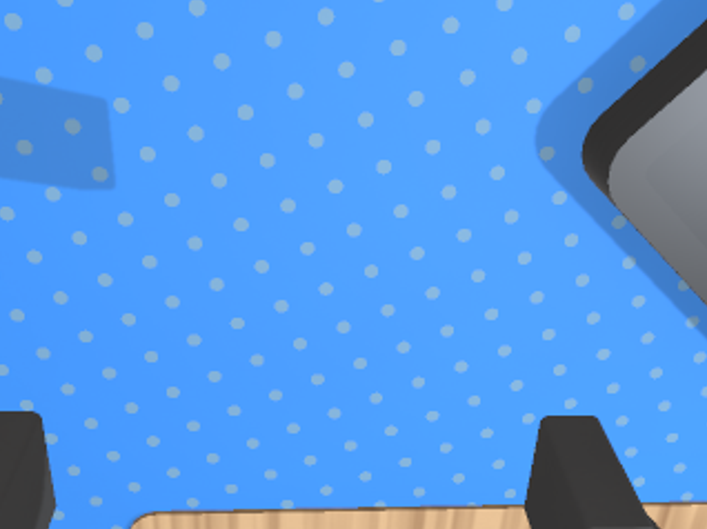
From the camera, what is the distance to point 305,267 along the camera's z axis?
19.8cm

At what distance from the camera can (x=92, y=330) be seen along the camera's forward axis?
0.199m

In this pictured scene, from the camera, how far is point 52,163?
0.181 meters

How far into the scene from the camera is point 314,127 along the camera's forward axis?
0.184 meters

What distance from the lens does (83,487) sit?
220 mm

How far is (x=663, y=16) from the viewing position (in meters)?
0.181

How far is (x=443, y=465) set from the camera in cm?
22.8
